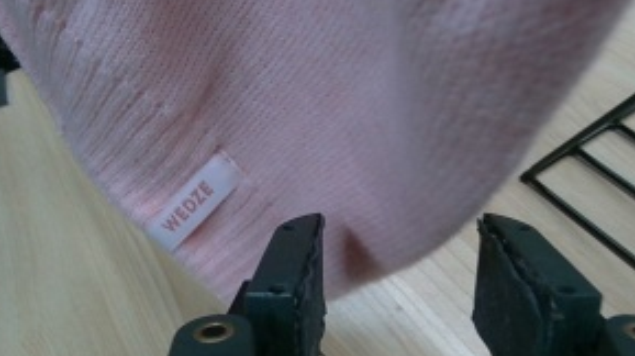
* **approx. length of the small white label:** 4 centimeters
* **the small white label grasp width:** 1 centimeter
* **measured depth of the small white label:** 16 centimeters
